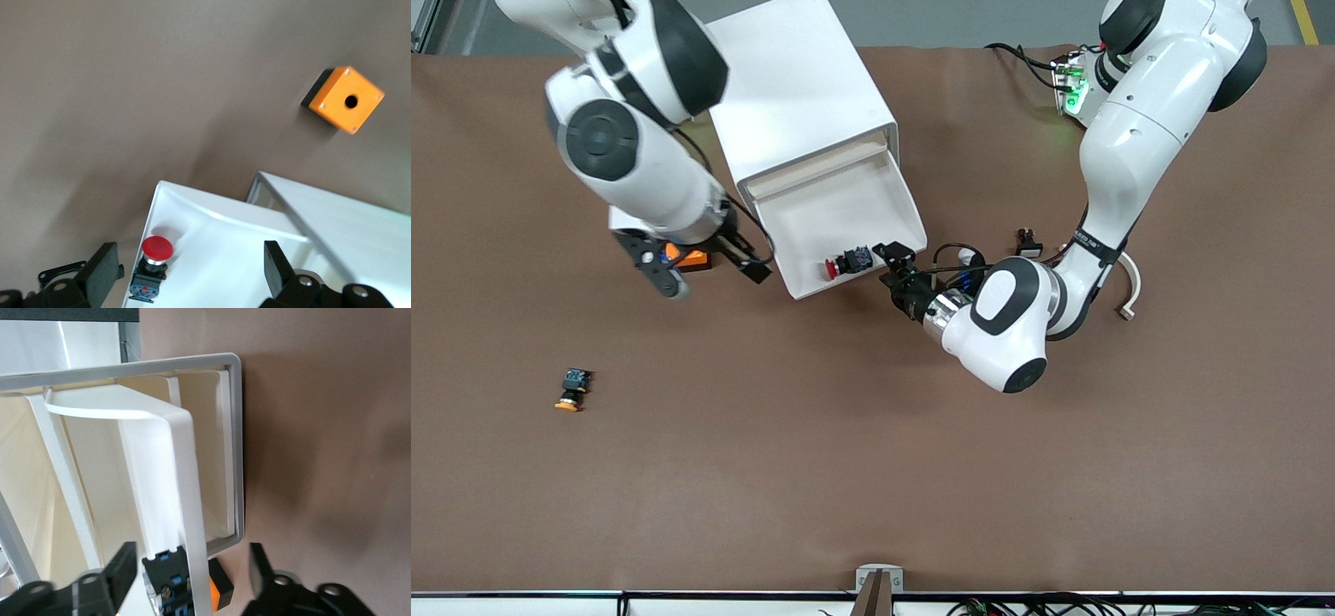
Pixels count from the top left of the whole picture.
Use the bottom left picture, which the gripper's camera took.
The spot at pixel (326, 358) has a depth from the camera of 8.5 inches.
The camera depth at the button @ (170, 584) is 6.6 inches.
Between the button @ (170, 584) and the spot at pixel (222, 493), the distance is 9.3 inches.
Along the camera's viewing axis, the spot at pixel (198, 566) is 6.3 inches out.
